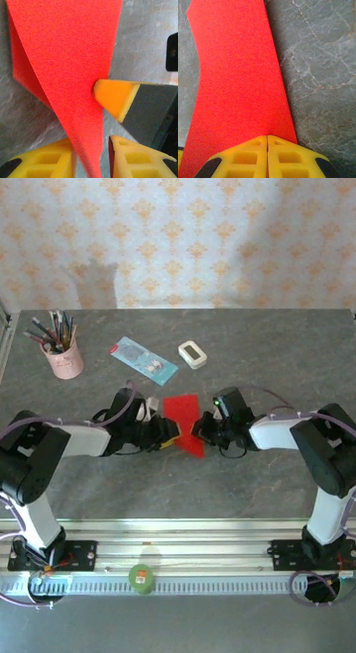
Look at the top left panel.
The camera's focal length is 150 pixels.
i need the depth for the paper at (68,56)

about 3.9 in

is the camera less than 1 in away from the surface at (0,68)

no

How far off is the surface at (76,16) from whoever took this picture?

about 3.8 in

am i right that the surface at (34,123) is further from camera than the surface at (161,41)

no

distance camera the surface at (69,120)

about 4.5 in

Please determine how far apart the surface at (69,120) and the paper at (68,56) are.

about 1.9 in

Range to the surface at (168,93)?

about 4.4 in

